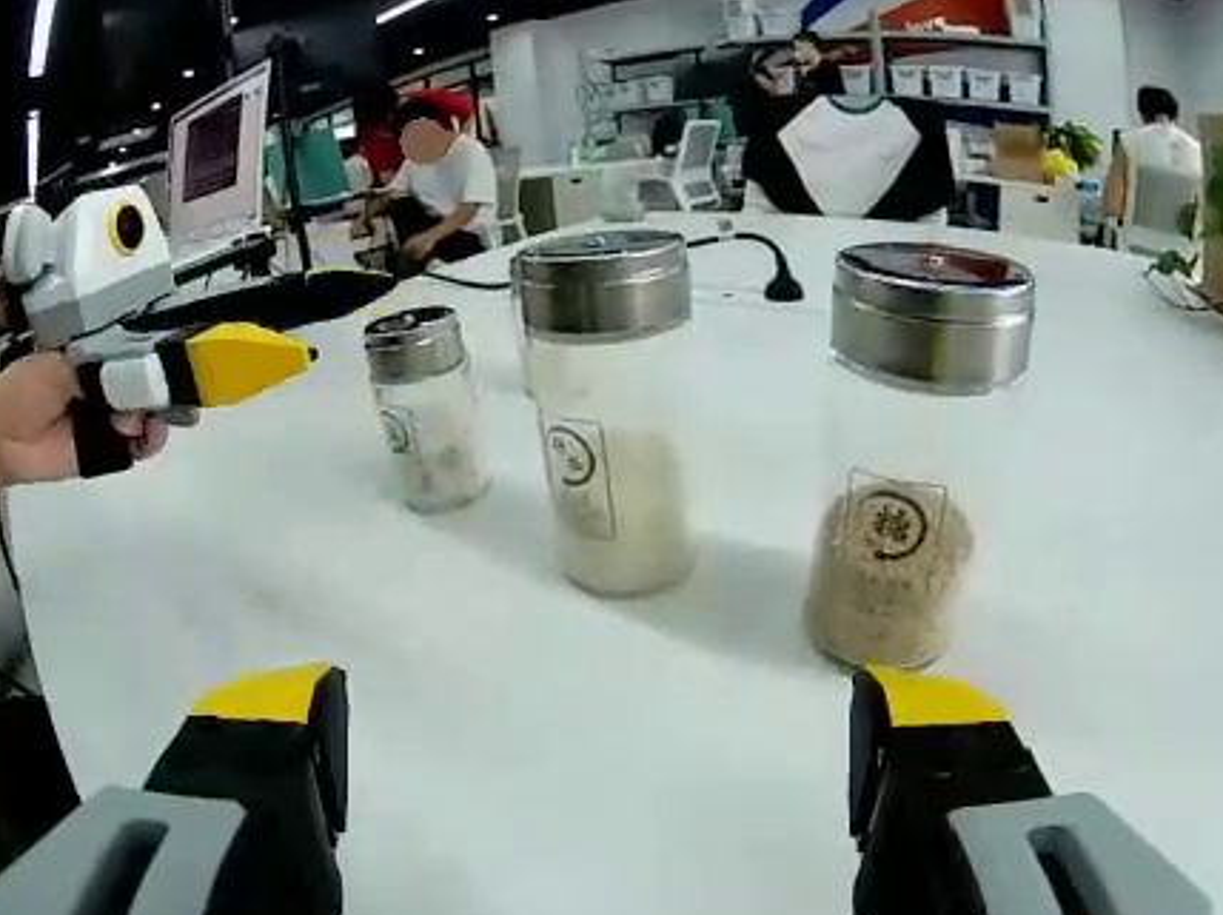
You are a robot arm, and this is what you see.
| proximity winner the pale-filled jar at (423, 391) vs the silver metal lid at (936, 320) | The silver metal lid. |
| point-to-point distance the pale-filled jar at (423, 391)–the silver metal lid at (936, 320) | 20 cm. |
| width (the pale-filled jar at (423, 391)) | 4 cm. |
